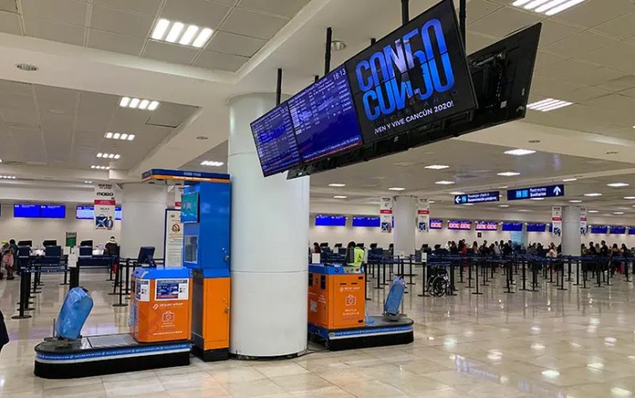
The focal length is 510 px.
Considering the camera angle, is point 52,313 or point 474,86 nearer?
point 474,86

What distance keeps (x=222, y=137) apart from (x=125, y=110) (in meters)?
1.99

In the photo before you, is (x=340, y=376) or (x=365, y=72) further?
(x=340, y=376)

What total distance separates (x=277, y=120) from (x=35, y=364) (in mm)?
3706

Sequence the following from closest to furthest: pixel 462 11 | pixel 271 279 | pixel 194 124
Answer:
pixel 462 11 < pixel 271 279 < pixel 194 124

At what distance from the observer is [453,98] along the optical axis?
3.01 meters

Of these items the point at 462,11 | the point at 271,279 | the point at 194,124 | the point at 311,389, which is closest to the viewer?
the point at 462,11

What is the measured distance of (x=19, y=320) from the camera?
9.03 m

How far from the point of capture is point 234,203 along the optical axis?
656cm

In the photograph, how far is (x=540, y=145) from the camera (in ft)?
33.1

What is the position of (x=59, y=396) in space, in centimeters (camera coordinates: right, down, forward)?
(-243, 186, 479)

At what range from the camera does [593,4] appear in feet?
14.5

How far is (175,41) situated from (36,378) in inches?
151

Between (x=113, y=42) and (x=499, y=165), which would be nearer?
(x=113, y=42)

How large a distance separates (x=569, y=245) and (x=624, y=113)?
65.3ft

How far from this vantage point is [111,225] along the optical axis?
1741 cm

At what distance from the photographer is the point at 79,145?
11.5 metres

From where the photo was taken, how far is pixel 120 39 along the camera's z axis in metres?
5.29

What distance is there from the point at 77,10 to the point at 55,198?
1983 centimetres

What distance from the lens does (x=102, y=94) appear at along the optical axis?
290 inches

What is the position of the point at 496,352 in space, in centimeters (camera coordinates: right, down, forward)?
(246, 212, 700)

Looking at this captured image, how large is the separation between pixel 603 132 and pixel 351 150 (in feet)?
24.3

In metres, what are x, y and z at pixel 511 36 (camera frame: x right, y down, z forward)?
(1.19, -0.99, 3.11)
